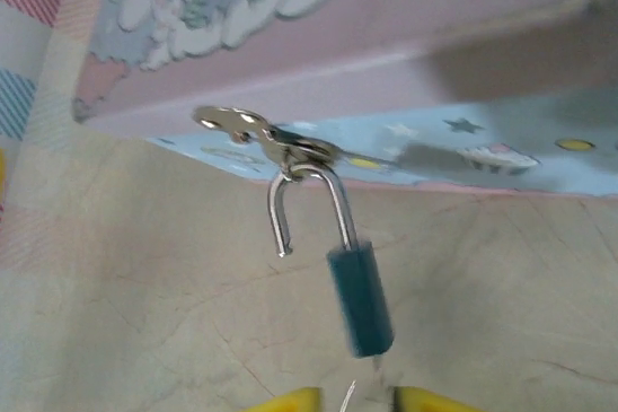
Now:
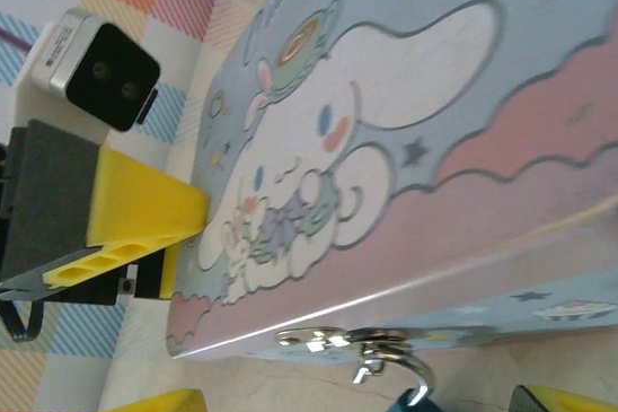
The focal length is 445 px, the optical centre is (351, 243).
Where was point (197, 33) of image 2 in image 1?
[44, 19]
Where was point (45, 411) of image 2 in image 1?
out of view
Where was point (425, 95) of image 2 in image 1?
out of view
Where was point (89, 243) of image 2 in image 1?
out of view
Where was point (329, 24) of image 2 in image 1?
out of view
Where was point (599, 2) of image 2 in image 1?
out of view
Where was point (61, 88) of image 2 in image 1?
out of view
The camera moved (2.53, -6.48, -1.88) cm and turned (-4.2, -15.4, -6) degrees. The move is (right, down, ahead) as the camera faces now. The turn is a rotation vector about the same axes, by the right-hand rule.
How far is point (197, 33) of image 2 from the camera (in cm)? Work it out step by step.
In image 1: (44, 19)
Lens distortion: small
With the camera's turn undone = (44, 19) rotated by (4.2, 15.4, 6) degrees = (211, -15)
Parallax in y = -15 - 33 = -48 px
Pixels from centre = -15 - 243 = -258 px
Depth = (focal length * move down - pixels from centre * move ahead) / parallax = (445 * (-6.48) - (-258) * (-1.88)) / (-48) = (-2883.6 - 485.04) / (-48) = -3368.64 / (-48) = 70.2 cm
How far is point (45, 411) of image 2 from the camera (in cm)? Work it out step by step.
In image 1: out of view, so can't triangulate
Depth ~ 64.7 cm
